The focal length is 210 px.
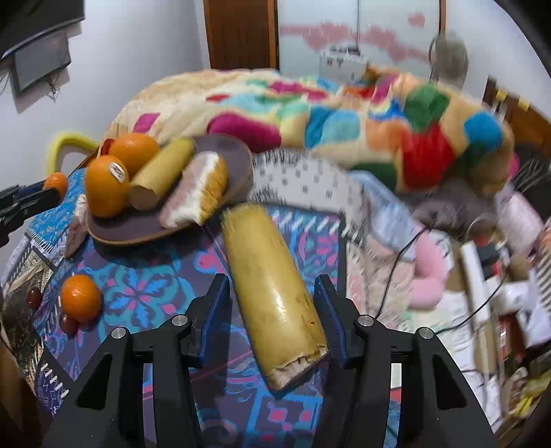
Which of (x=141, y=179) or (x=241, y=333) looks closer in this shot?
(x=241, y=333)

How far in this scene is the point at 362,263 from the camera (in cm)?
15.5

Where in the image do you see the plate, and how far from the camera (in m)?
(138,231), 0.162 m

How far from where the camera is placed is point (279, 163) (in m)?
0.220

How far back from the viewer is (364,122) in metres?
0.393

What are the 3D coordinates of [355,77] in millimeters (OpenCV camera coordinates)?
(609, -1070, 1141)

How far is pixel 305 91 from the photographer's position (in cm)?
70.0

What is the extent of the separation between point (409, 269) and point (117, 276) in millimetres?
391

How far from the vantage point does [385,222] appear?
1.036 ft

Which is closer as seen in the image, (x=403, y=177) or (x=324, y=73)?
(x=403, y=177)

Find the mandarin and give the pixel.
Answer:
[57,182]

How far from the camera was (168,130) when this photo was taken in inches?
17.48

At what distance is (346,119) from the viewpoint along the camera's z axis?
0.406m

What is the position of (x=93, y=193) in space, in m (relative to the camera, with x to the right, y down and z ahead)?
(-0.162, -0.032, 0.145)

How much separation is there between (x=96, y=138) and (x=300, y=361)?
1.639 m

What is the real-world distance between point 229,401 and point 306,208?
0.152 m

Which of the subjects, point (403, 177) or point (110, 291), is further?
point (403, 177)

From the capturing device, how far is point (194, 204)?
0.483 feet

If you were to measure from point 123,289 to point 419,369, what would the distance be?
0.608 feet
